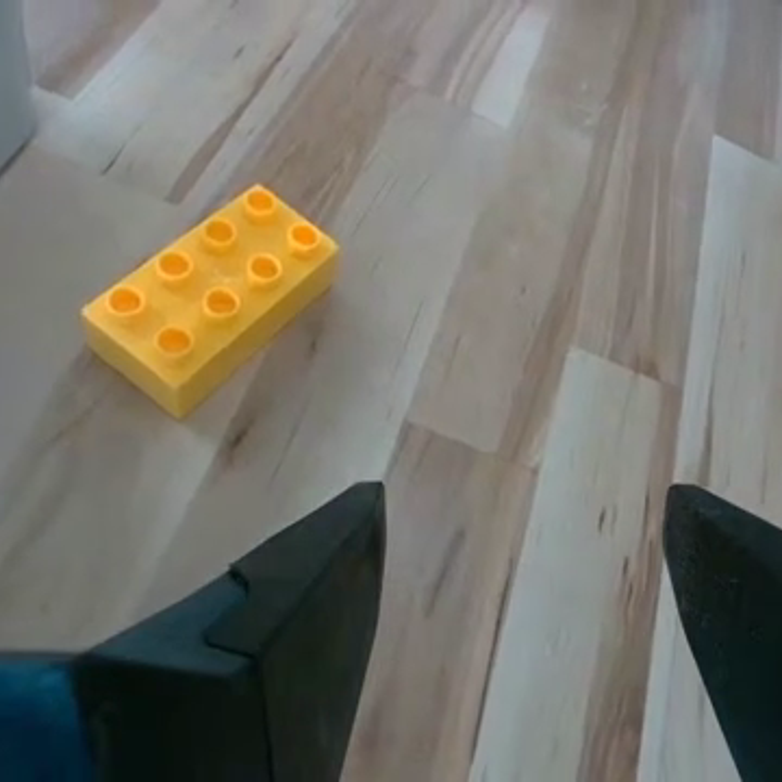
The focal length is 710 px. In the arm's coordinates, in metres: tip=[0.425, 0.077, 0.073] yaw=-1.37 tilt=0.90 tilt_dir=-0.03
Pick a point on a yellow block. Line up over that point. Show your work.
Yellow block: at (196, 311)
Where the gripper would land: (422, 630)
Gap right in the image ≈ -0.067 m
Gap up in the image ≈ 0.071 m
Image right, in the arm's axes = (cos(yaw), sin(yaw)) = (cos(-1.37), sin(-1.37)) = (0.199, -0.980)
Image up, in the arm's axes = (-sin(yaw), cos(yaw)) = (0.980, 0.199)
Move = gap right × image right + gap up × image up = -0.067 × (0.199, -0.980) + 0.071 × (0.980, 0.199) = (0.056, 0.080) m
Goal = tip + move = (0.425, 0.077) + (0.056, 0.080) = (0.481, 0.157) m
Distance to move = √(0.056² + 0.080²) = 0.098 m
Lined up to begin with (within 0.02 m)? 0.098 ≥ 0.02, so no
